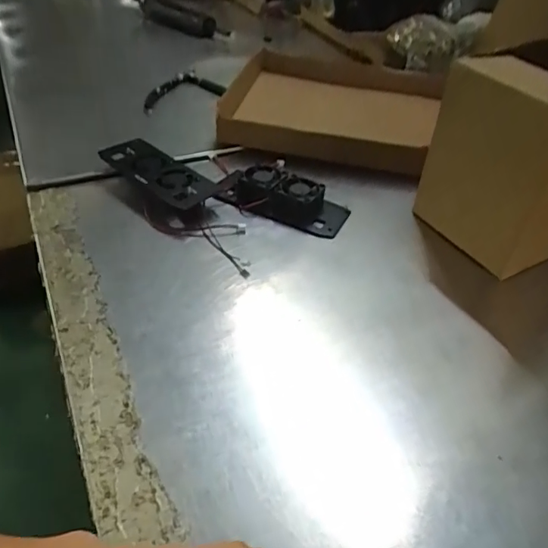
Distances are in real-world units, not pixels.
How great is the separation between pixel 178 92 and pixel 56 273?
0.362 meters

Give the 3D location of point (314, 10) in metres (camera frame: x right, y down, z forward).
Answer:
(0.079, -0.514, 0.990)

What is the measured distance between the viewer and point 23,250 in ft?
4.884

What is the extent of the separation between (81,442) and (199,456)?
0.239 ft

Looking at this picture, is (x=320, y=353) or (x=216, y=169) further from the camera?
(x=216, y=169)

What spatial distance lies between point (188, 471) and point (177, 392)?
5.6 centimetres

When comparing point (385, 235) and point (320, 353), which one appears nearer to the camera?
point (320, 353)

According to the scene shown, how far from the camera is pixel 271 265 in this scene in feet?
1.452

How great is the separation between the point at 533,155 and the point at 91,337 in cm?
36.5

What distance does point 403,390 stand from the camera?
40.8 cm

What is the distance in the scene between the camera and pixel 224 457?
30.6 cm

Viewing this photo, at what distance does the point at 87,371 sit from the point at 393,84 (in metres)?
0.544

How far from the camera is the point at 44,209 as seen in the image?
0.491 meters

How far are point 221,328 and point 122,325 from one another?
7.4 cm

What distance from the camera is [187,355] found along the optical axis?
36.3 centimetres

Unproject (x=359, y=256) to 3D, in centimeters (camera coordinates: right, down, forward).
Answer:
(7.6, -1.6, 44.8)

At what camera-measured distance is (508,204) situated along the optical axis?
0.426 meters

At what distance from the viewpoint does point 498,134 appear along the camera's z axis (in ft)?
1.349

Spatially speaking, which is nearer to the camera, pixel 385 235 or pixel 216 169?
pixel 385 235

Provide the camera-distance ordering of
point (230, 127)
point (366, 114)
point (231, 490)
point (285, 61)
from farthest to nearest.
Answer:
point (285, 61), point (366, 114), point (230, 127), point (231, 490)

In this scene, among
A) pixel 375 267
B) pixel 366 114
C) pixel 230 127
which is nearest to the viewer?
pixel 375 267

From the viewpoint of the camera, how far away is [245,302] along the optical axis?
1.330ft

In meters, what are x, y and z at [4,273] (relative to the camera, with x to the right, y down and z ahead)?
(-0.798, -0.001, 1.502)
